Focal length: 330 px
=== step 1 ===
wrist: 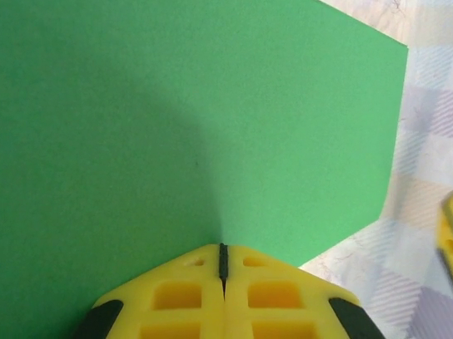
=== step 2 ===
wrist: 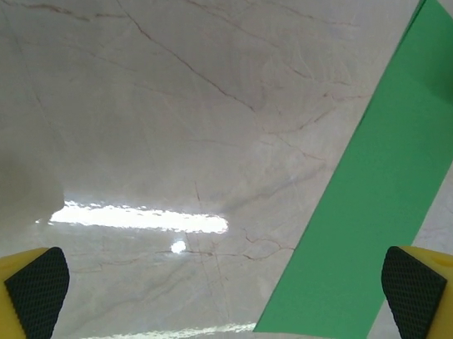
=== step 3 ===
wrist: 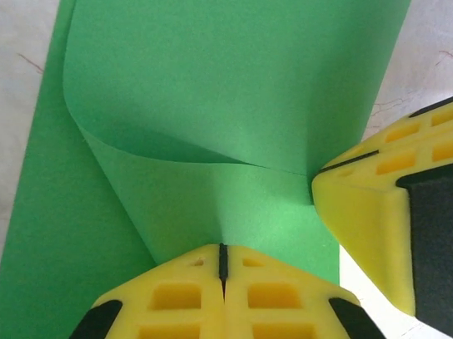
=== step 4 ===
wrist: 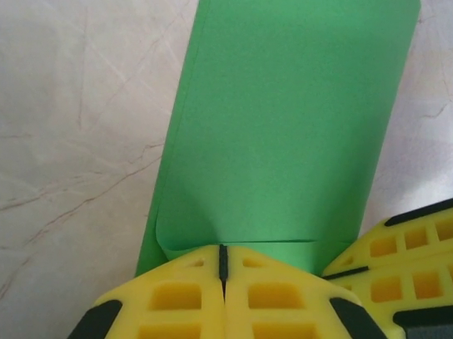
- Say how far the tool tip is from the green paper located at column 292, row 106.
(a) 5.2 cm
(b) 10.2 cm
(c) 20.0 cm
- (a)
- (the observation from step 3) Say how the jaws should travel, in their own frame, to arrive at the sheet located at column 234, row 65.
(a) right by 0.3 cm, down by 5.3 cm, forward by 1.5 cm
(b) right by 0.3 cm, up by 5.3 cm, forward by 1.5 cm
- (b)
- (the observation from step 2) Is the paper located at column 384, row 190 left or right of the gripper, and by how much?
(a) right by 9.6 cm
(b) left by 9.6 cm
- (a)
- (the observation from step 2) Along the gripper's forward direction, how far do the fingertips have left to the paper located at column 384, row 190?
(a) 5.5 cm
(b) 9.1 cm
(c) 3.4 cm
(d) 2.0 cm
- (b)
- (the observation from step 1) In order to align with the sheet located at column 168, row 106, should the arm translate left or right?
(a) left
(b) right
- (a)
